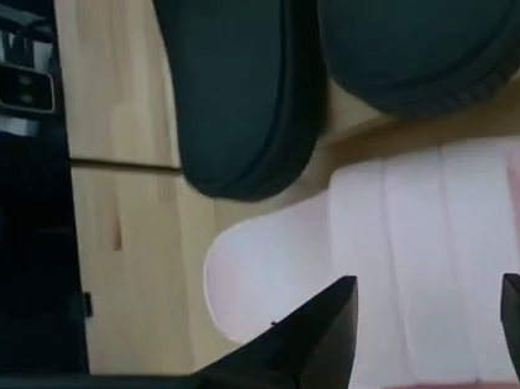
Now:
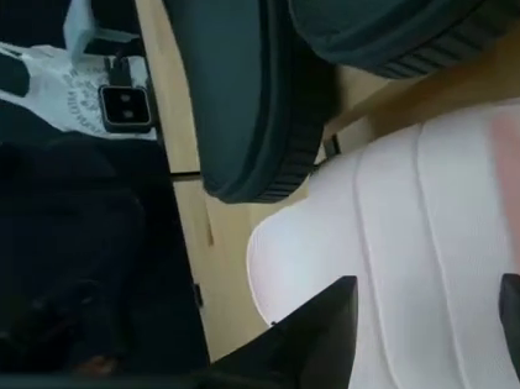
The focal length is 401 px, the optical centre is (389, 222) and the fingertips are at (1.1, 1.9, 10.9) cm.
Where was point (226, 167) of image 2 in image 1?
[223, 164]
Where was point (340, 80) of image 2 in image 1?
[331, 106]
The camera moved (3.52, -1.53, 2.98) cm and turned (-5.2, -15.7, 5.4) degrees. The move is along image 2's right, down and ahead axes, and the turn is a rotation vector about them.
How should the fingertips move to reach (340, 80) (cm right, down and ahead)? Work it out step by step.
Same point in image 1: (331, 106)
Lens distortion: small
With the camera's turn undone = (331, 106) rotated by (5.2, 15.7, -5.4) degrees = (429, 67)
Shift in x = 429 - 340 = 89 px
Pixels from centre = 429 - 389 = 40 px
Depth = (focal length * move right - pixels from centre * move ahead) / shift = (401 * 3.52 - 40 * 2.98) / 89 = (1411.52 - 119.2) / 89 = 1292.32 / 89 = 14.5 cm
Right of the camera = (x - centre x) * depth / focal length = (340 - 389) * 14.5 / 401 = -1.8 cm
Down from the camera = (y - centre y) * depth / focal length = (80 - 222) * 14.5 / 401 = -5.1 cm
From the fingertips = (right, down, depth) - fingertips = (-1.8, -5.1, 14.5) - (1.1, 1.9, 10.9) = (-2.9, -7.0, 3.6) cm
Between the fingers? no
